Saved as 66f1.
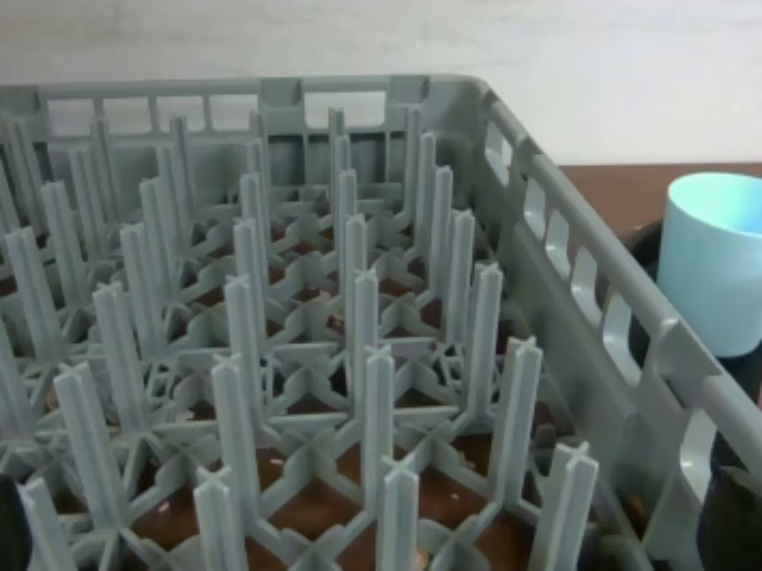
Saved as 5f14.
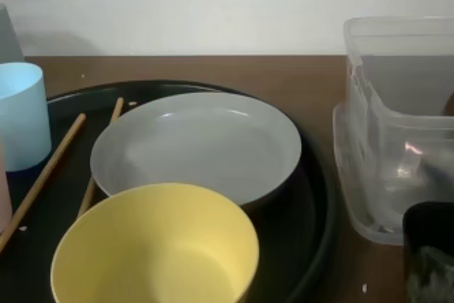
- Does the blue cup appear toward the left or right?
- left
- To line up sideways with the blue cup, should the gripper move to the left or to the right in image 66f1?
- right
